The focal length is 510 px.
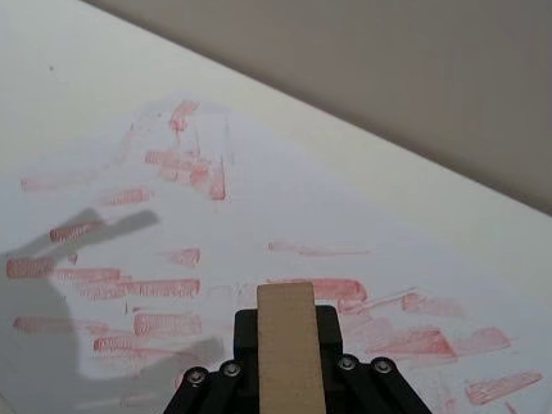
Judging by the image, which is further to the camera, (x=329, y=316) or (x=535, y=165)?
(x=535, y=165)

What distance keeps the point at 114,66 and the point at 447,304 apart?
0.955ft

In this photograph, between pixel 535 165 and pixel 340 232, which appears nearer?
pixel 340 232

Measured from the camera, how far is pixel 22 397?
0.216 metres

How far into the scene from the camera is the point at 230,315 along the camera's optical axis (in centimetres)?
25.3

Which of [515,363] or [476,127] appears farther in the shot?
[476,127]

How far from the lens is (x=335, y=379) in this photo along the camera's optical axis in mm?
144

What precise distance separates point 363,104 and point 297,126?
0.173 feet

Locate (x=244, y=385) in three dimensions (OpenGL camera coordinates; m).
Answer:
(-0.009, -0.050, -0.143)

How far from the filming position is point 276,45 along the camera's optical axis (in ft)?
1.239

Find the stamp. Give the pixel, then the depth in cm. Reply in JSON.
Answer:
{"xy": [288, 364], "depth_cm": 14.3}

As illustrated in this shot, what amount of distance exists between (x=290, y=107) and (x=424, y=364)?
8.18 inches

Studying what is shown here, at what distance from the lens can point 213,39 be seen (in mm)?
406

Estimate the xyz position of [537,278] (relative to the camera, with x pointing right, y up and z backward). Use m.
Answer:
(0.152, -0.041, -0.292)

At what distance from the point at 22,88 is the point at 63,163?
0.290ft

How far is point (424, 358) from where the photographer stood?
0.250 meters

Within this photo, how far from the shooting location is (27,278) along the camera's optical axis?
25.4 cm

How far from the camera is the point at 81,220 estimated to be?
0.923 ft
